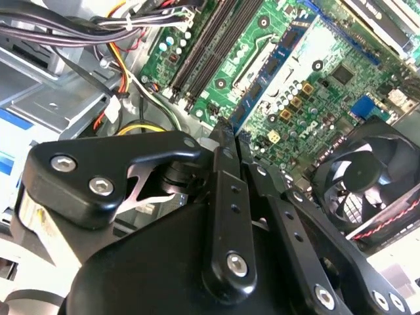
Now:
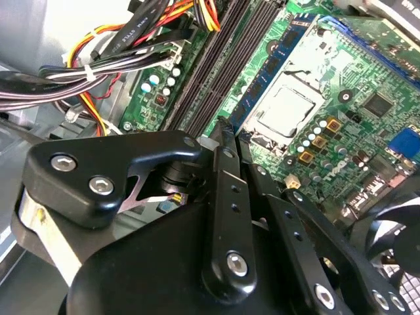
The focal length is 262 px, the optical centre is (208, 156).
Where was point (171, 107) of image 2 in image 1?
[181, 65]
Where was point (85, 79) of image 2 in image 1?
[124, 28]
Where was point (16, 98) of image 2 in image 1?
[76, 35]
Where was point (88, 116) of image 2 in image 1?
[115, 66]
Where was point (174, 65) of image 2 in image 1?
[187, 29]
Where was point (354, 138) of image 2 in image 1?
[324, 102]
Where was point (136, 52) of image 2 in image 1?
[162, 12]
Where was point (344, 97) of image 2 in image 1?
[317, 66]
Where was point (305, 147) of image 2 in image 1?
[285, 106]
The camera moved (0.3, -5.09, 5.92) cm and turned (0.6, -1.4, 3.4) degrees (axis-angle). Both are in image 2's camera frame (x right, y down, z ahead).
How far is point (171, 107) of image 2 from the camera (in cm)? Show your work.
Match in image 1: (181, 65)
Lens distortion: small
Corrected for the turn = (181, 65) rotated by (-0.6, 1.4, -3.4) degrees = (182, 70)
Disparity in y = 70 - 107 = -37 px
Pixels from centre = 70 - 156 = -86 px
Depth = (focal length * move down - pixels from centre * move ahead) / disparity = (262 * (-5.09) - (-86) * 5.92) / (-37) = (-1333.58 - (-509.12)) / (-37) = -824.46 / (-37) = 22.3 cm
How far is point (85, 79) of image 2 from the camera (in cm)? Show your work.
Match in image 1: (124, 28)
Lens distortion: small
Corrected for the turn = (124, 28) rotated by (-0.6, 1.4, -3.4) degrees = (124, 37)
Disparity in y = 37 - 79 = -42 px
Pixels from centre = 37 - 156 = -119 px
Depth = (focal length * move down - pixels from centre * move ahead) / disparity = (262 * (-5.09) - (-119) * 5.92) / (-42) = (-1333.58 - (-704.48)) / (-42) = -629.1 / (-42) = 15.0 cm
